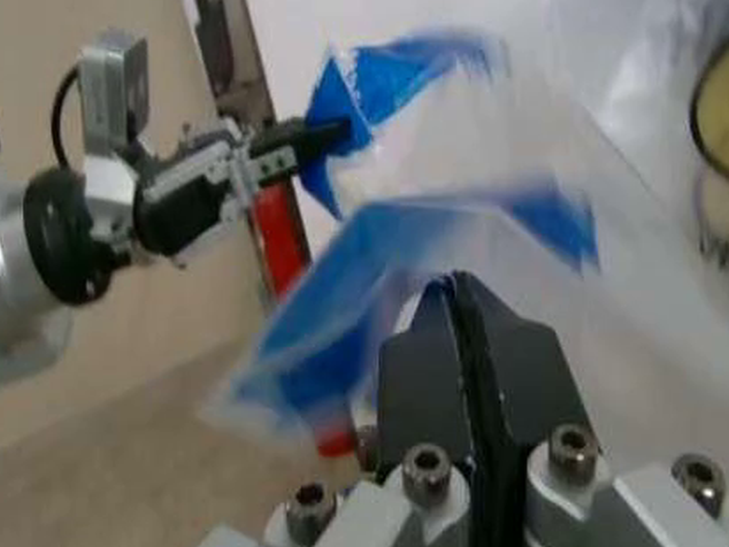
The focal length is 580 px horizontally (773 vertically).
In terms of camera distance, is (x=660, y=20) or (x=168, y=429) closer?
(x=660, y=20)

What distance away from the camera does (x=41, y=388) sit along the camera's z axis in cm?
182.5

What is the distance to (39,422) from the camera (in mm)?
1821

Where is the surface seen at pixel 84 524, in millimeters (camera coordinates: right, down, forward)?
(-612, 413, 1265)

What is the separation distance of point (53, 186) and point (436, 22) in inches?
15.59

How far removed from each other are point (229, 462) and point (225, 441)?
0.088 m

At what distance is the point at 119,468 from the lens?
1.441m

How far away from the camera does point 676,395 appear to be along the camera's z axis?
0.427 meters

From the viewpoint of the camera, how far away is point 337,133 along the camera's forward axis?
35.5cm

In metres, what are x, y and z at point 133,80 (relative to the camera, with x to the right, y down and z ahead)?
(-0.132, -0.083, 0.341)

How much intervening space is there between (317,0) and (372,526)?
2.544 ft

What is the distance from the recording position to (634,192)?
0.409 m

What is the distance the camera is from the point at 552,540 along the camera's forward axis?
86 mm

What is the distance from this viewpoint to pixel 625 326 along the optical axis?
440 mm

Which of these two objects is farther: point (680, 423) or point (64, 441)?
point (64, 441)

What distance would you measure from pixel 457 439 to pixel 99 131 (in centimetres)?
30.3

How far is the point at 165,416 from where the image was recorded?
1.629 metres

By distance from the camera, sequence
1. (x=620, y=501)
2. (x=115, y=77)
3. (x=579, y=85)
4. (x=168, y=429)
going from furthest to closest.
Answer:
(x=168, y=429) > (x=579, y=85) > (x=115, y=77) > (x=620, y=501)

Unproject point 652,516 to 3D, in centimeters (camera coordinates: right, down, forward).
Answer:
(3.7, 2.3, 7.1)

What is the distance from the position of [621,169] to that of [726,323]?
0.358ft

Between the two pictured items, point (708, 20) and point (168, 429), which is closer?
point (708, 20)

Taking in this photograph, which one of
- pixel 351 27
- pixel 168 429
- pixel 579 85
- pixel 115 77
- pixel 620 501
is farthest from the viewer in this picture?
pixel 168 429

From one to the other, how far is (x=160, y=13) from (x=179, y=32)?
76mm
